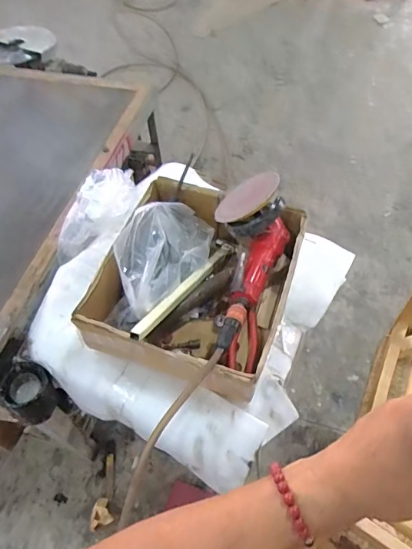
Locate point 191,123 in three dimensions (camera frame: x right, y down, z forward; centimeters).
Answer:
(-7.2, -76.8, 218.8)

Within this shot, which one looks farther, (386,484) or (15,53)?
(15,53)

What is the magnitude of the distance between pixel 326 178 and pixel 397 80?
830 millimetres

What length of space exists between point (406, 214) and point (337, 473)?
5.521 ft

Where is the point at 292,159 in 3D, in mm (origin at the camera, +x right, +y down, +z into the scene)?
(411, -546, 2049)

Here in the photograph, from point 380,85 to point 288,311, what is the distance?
203.4cm

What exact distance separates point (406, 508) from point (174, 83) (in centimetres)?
242.3

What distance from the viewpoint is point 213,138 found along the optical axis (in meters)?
2.12

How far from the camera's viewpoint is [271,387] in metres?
0.70

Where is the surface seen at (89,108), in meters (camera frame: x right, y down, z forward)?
(-0.326, -0.463, 1.200)

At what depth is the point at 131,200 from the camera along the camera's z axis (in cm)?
90.6

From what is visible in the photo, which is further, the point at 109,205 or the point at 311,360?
the point at 311,360

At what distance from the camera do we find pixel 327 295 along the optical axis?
0.81 meters

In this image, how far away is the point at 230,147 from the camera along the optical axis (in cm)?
209.3

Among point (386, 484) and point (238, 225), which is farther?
point (238, 225)

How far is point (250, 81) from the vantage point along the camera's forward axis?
2.36 meters

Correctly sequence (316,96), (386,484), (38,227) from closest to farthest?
1. (386,484)
2. (38,227)
3. (316,96)

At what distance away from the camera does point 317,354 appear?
1.46 metres

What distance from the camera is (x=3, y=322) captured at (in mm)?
789

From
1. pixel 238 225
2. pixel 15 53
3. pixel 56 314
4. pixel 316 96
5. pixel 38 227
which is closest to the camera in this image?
pixel 238 225

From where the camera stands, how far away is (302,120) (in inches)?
86.16

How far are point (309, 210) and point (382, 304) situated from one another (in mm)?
516

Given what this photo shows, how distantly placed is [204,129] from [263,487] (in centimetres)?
204.6
